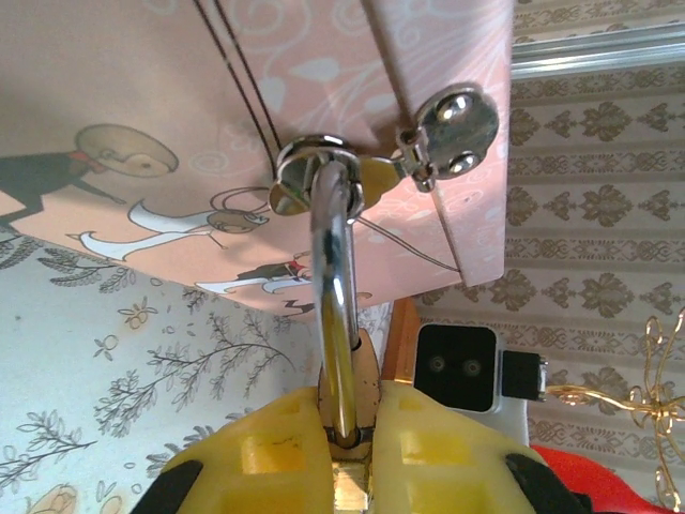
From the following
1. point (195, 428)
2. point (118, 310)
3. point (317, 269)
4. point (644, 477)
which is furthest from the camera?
point (644, 477)

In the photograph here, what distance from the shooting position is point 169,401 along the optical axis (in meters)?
0.186

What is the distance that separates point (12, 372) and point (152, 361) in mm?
55

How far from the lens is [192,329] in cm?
19.9

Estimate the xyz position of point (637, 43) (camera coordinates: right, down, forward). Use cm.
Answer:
(46.1, -33.9, 65.3)

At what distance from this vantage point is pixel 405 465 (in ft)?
0.203

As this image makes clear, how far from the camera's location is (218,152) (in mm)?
78

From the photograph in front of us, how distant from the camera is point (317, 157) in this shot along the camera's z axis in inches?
2.85

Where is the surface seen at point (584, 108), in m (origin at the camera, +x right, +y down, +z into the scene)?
(0.396, -0.247, 0.686)

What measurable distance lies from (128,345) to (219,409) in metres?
0.075

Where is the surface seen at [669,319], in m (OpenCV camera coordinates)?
(0.462, 0.089, 0.590)

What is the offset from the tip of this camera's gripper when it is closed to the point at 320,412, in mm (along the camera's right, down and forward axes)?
(-7, -5, -14)

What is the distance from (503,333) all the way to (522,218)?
19.1 centimetres

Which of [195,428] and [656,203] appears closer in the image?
[195,428]

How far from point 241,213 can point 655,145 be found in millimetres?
754

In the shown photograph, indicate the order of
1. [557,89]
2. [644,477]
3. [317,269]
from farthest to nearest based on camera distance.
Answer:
[557,89] > [644,477] > [317,269]

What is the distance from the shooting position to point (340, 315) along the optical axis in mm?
71

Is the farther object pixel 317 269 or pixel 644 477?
pixel 644 477

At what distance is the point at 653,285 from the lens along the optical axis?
605 mm

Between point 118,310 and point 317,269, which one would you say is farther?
point 118,310

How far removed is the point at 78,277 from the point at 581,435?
2.281 ft

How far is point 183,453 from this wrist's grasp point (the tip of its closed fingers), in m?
0.039

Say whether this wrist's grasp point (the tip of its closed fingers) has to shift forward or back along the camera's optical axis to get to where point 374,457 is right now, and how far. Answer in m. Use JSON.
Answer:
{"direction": "back", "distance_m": 0.030}

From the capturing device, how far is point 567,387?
0.499 m

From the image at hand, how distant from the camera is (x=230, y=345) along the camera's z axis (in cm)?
22.8

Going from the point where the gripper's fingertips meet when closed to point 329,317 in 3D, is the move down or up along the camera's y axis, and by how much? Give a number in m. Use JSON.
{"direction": "up", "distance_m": 0.024}

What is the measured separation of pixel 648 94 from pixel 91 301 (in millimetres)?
815
